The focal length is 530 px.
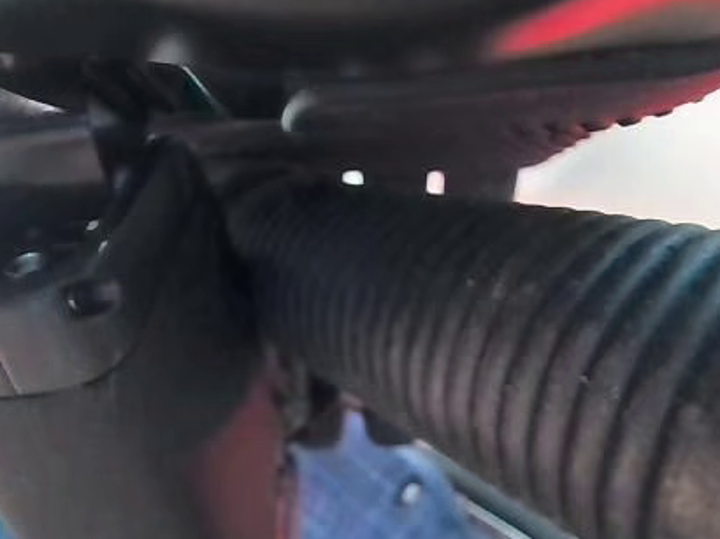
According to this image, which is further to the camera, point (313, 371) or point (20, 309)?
point (313, 371)

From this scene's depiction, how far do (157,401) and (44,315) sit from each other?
0.017 meters

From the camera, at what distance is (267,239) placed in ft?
0.249

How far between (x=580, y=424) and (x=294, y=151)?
49 millimetres

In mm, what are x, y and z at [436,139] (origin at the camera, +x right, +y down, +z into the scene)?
(9, -16, 71)

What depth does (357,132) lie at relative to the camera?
0.066 m

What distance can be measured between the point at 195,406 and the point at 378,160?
0.137 feet

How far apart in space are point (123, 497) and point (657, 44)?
8.0 cm

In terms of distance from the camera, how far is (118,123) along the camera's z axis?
64 millimetres

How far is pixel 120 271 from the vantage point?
0.059 m

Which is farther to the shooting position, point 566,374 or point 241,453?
point 241,453

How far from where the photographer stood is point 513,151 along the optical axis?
7.7cm

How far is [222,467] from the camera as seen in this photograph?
0.071 m

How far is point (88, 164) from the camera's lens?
61mm

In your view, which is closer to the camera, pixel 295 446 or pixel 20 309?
pixel 20 309

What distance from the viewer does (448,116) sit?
65mm

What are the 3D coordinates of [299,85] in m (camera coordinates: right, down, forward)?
(-0.007, -0.020, 0.061)

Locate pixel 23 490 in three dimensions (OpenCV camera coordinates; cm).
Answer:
(-4.2, 2.8, 6.1)

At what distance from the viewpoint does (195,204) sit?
6.9 cm

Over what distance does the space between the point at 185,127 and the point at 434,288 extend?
0.128 ft
